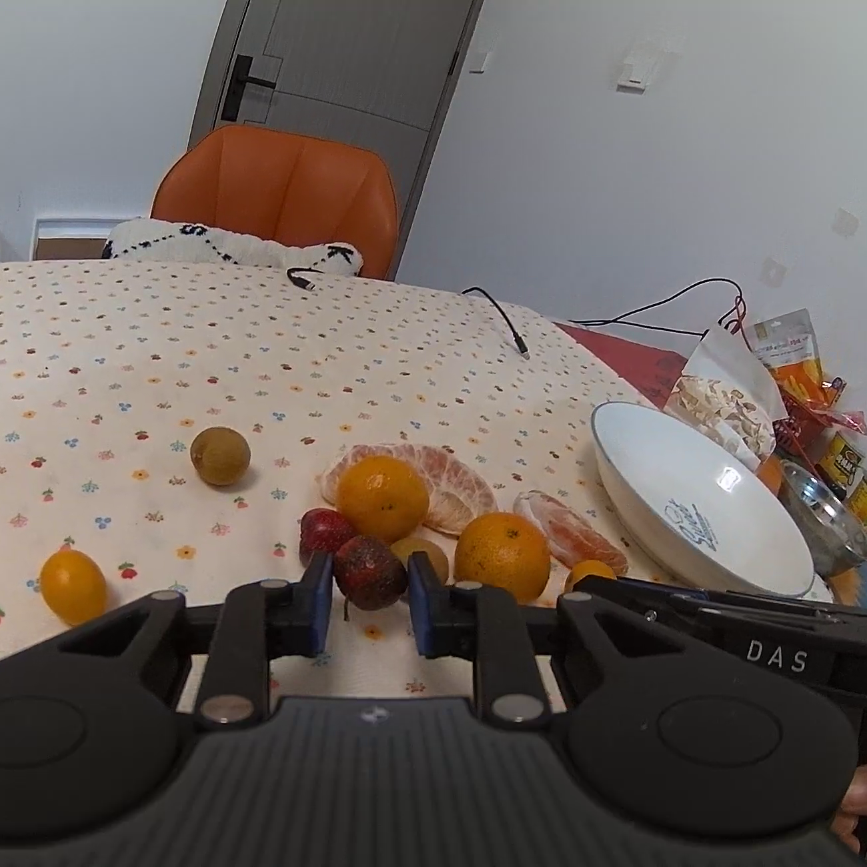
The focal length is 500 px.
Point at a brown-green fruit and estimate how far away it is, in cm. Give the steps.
Pixel: (220, 455)
Edges: (207, 429), (234, 482)
Span in the image = √((234 − 207)² + (482 − 429)²) = 59 px
Actual span ≈ 2.7 cm
Depth = focal length × actual span ÷ span in the image = 500 × 2.7 ÷ 59 = 22.9 cm
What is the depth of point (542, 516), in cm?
24.8
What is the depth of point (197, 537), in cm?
19.5
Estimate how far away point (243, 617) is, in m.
0.087
